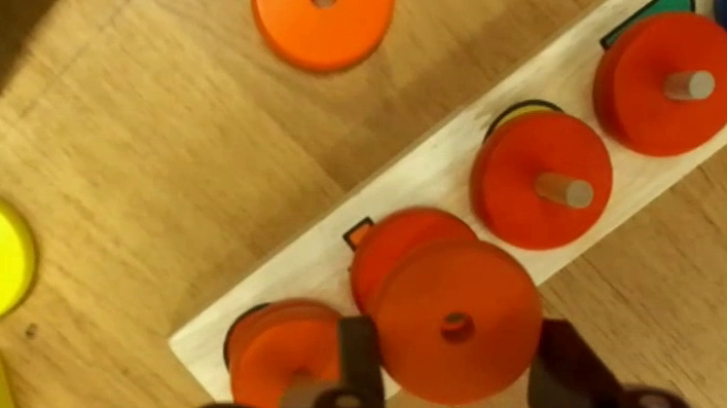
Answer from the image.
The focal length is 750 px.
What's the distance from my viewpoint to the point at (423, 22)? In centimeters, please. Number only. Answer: 21.3
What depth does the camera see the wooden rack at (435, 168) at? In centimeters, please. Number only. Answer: 20.6
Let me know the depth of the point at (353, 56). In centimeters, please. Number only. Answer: 20.0
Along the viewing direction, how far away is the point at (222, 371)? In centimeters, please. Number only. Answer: 20.6
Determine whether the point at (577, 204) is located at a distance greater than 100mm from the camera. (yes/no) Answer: Yes.
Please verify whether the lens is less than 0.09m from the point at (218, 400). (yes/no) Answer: No.
